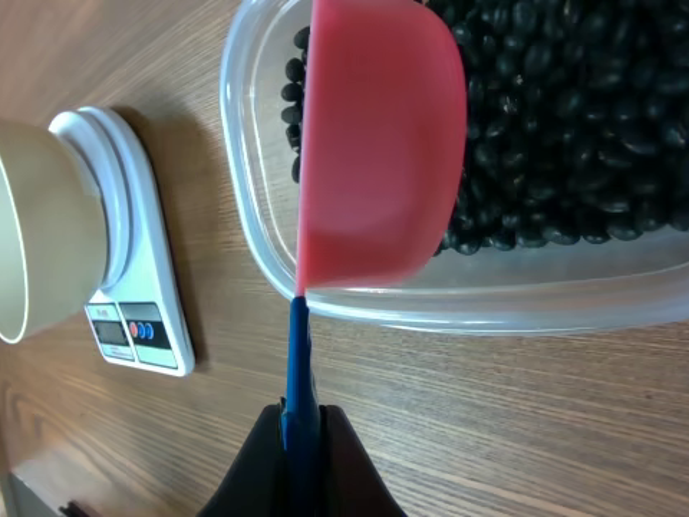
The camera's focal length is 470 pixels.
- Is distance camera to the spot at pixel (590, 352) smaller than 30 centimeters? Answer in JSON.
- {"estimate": true}
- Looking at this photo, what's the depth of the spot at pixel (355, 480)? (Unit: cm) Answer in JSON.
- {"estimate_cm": 6.4}
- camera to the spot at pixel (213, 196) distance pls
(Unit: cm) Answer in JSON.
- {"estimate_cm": 30.3}
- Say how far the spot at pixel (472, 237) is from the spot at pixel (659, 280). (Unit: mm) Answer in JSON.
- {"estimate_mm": 73}
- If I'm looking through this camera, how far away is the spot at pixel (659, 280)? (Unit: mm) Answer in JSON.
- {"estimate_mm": 102}
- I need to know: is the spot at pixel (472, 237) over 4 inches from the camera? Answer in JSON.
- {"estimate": true}
